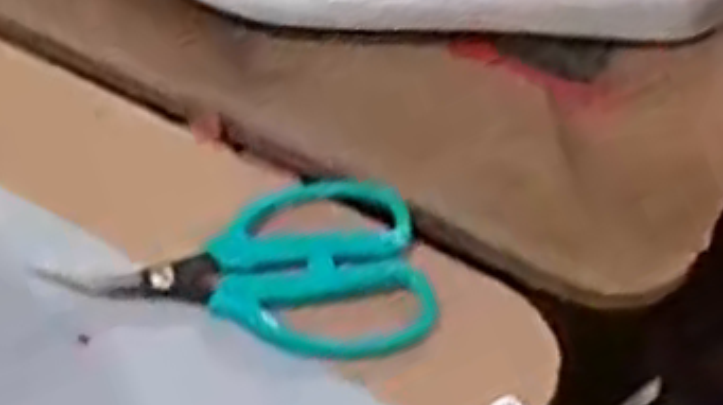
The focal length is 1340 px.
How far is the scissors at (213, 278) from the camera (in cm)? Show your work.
Opposite edges: (73, 291), (395, 192)
Actual span across the line of sight ≈ 12.9 cm
Span in pixels = √((395 − 73)² + (291 − 192)²) = 337 px
Depth = focal length × actual span / span in pixels = 1340 × 12.9 / 337 = 51.3 cm
